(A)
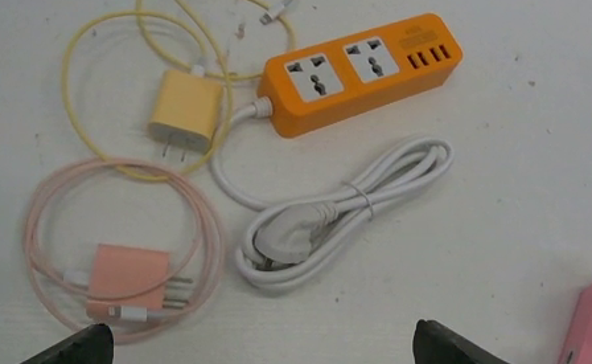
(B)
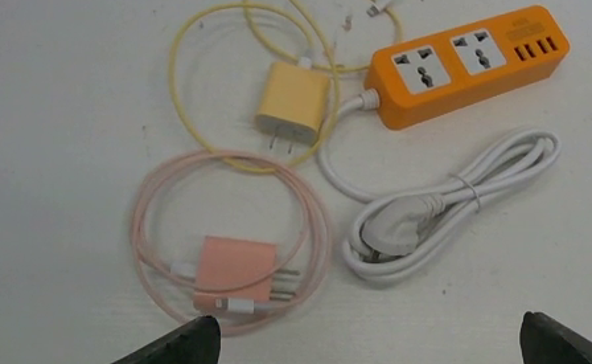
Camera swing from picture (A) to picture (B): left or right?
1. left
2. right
1
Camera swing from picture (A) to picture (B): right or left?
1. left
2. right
1
